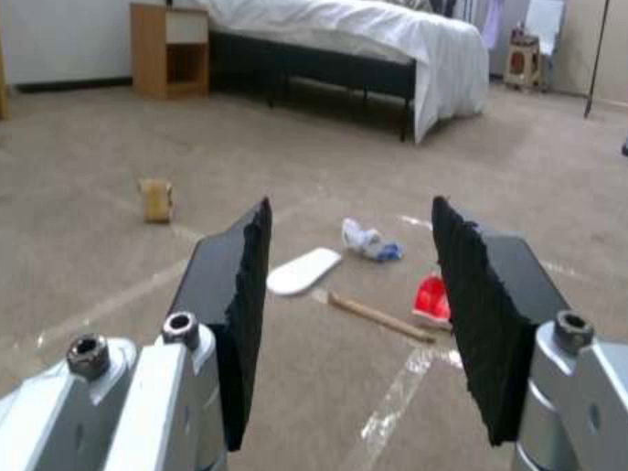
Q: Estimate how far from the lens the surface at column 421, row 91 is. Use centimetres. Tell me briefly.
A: The depth is 243 centimeters.
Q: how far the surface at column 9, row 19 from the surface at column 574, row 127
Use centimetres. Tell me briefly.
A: Estimated: 404 centimeters.
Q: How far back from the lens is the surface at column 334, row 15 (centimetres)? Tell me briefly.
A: Estimated at 267 centimeters.
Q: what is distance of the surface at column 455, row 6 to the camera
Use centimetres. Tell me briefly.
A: Estimated at 559 centimeters.
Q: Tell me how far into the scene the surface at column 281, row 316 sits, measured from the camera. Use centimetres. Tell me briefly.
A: The depth is 100 centimeters.
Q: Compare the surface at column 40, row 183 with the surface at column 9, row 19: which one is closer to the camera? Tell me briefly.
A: Going with the surface at column 40, row 183.
